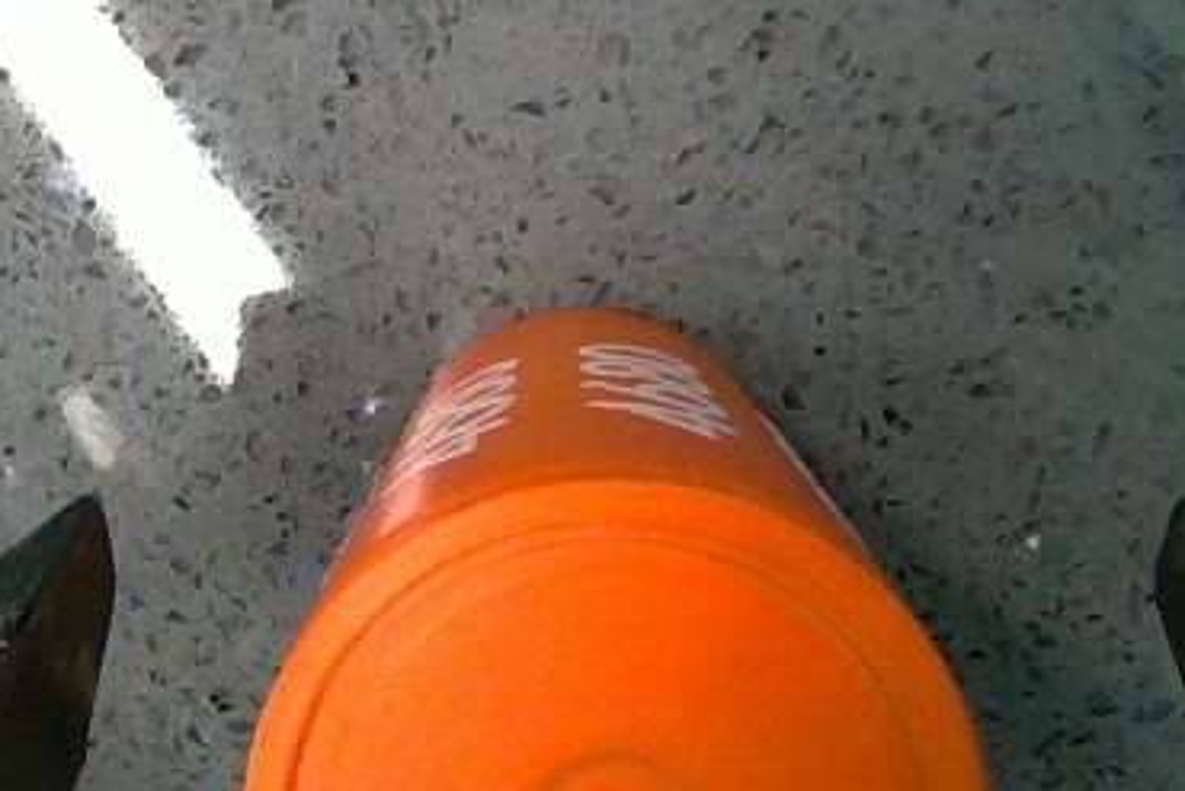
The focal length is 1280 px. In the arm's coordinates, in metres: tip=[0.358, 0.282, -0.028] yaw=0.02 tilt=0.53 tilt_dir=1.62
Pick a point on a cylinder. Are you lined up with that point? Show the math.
Cylinder: pixel (616, 741)
Spot straight below the gripper: (604, 532)
Error right in the image ≈ -0.001 m
Error up in the image ≈ -0.006 m
Image right, in the arm's axes = (cos(yaw), sin(yaw)) = (cos(0.02), sin(0.02)) = (1.000, 0.020)
Image up, in the arm's axes = (-sin(yaw), cos(yaw)) = (-0.020, 1.000)
Move = error right · image right + error up · image up = -0.001 · (1.000, 0.020) + (-0.006) · (-0.020, 1.000) = (-0.001, -0.006) m
Target = tip + move = (0.358, 0.282) + (-0.001, -0.006) = (0.357, 0.276) m
Distance to move = √((-0.001)² + (-0.006)²) = 0.006 m
Lined up (within 0.02 m)? 0.006 < 0.02, so yes
